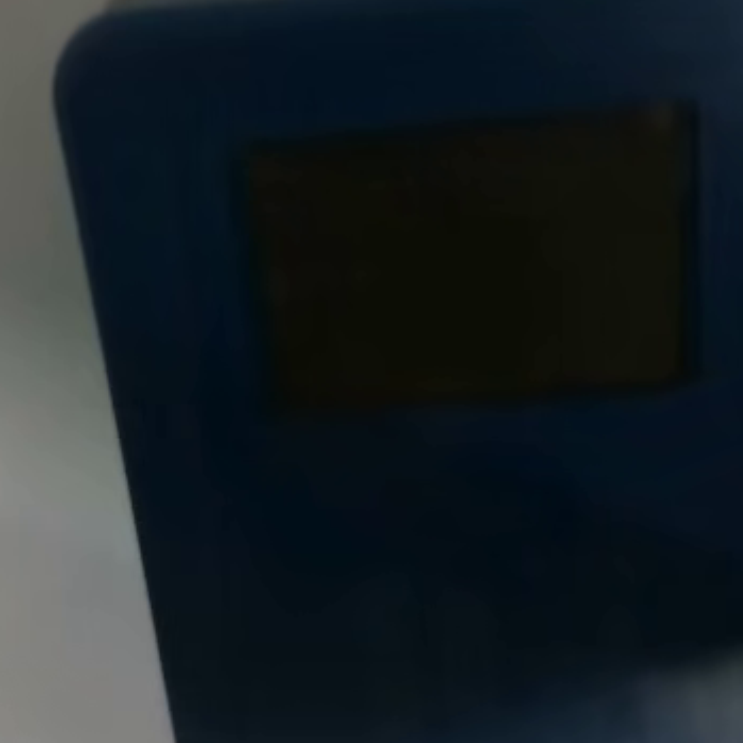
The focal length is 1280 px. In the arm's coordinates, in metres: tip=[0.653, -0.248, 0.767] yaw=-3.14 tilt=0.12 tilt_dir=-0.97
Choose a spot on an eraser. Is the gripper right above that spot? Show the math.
Eraser: at (471, 424)
Spot straight below the gripper: (430, 673)
Offset right in the image ~ 0.003 m
Offset up in the image ~ 0.031 m
Image right, in the arm's axes = (cos(yaw), sin(yaw)) = (cos(-3.14), sin(-3.14)) = (-1.000, -0.002)
Image up, in the arm's axes = (-sin(yaw), cos(yaw)) = (0.002, -1.000)
Move = offset right * image right + offset up * image up = 0.003 * (-1.000, -0.002) + 0.031 * (0.002, -1.000) = (-0.003, -0.031) m
Goal = tip + move = (0.653, -0.248) + (-0.003, -0.031) = (0.650, -0.279) m
Distance to move = sqrt((-0.003)**2 + (-0.031)**2) = 0.031 m
Lined up (within 0.02 m)? 0.031 >= 0.02, so no
